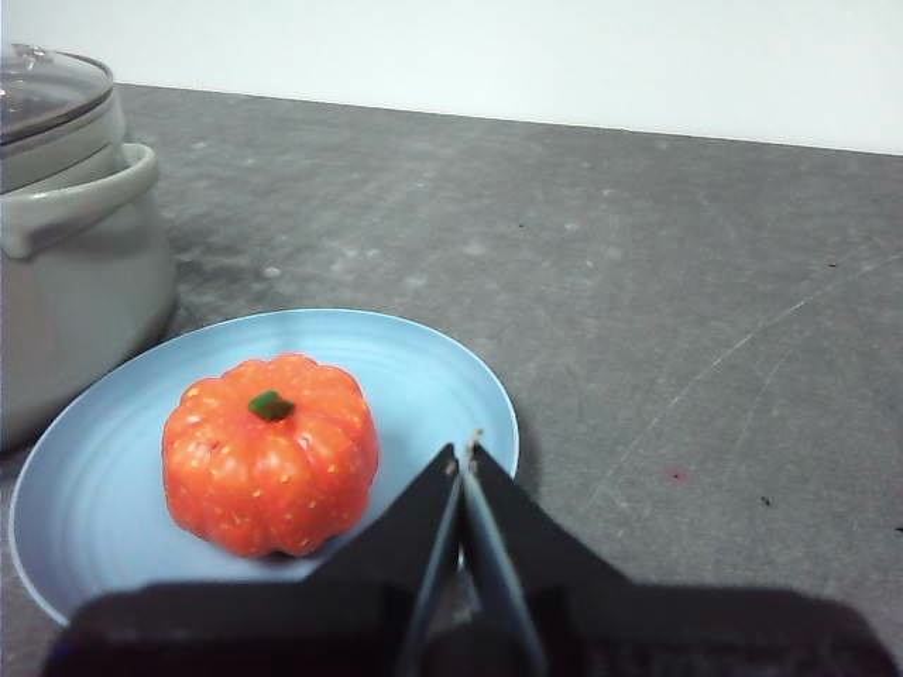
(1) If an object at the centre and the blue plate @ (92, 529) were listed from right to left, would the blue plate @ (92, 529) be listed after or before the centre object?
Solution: after
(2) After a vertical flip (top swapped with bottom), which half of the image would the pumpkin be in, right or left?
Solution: left
